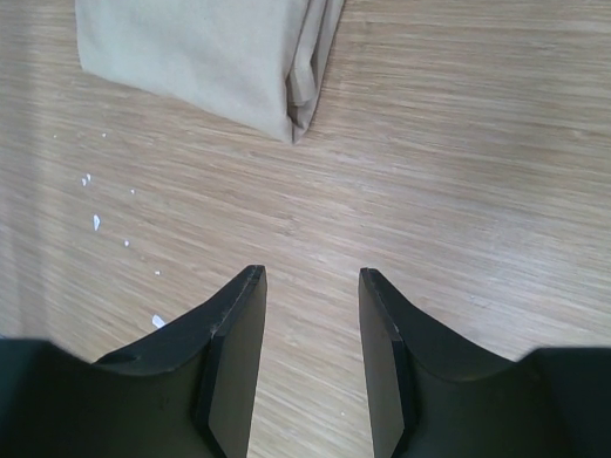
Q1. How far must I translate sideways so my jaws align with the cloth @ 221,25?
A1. 5.9 centimeters left

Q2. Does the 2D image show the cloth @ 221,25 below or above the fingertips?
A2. above

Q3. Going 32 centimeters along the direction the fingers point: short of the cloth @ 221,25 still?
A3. nope

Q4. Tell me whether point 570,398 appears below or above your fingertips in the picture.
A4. below

